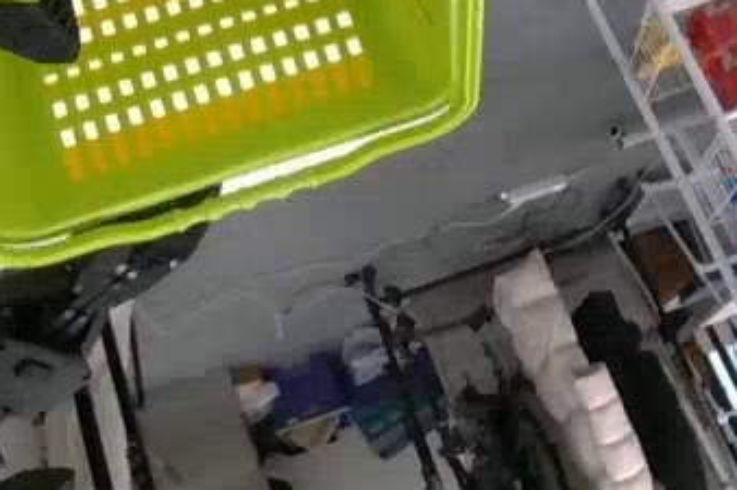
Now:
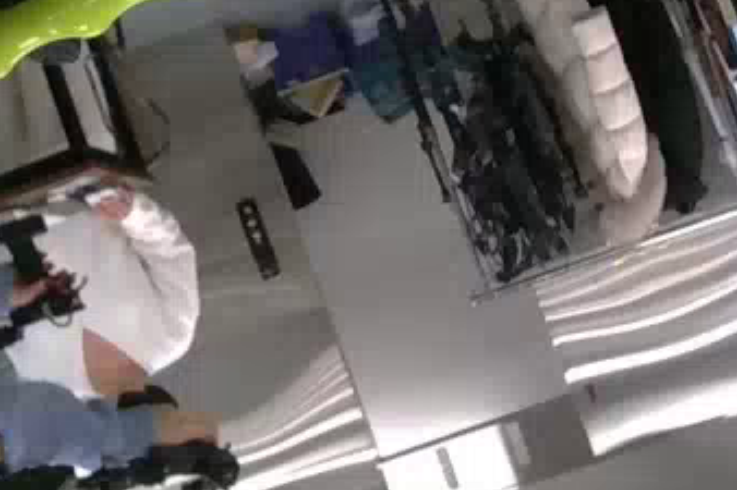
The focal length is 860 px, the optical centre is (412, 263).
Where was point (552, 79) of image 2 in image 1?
[555, 427]
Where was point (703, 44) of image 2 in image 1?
[695, 390]
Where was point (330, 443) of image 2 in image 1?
out of view
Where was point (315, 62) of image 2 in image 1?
[314, 400]
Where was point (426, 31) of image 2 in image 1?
[426, 374]
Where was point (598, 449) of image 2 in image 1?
out of view
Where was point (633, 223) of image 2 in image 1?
out of view
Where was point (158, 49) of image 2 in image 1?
[164, 390]
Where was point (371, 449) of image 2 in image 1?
out of view
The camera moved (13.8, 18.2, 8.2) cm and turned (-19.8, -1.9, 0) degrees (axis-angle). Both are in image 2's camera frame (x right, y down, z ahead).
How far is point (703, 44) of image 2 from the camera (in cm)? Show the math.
Same point in image 1: (695, 390)
Lens distortion: small
Corrected for the turn = (695, 390) rotated by (19.8, 1.9, 0) degrees = (730, 89)
Disparity in y = 89 - 44 = 45 px
Pixels from centre = 89 - 263 = -174 px
Depth = (focal length · move down - pixels from centre · move ahead) / disparity = (860 · 18.2 - (-174) · 8.2) / 45 = (15652 - (-1426.8)) / 45 = 17078.8 / 45 = 379.5 cm
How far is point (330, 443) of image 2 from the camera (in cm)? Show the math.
Same point in image 1: out of view, so can't triangulate
Estimated depth ≈ 391.5 cm
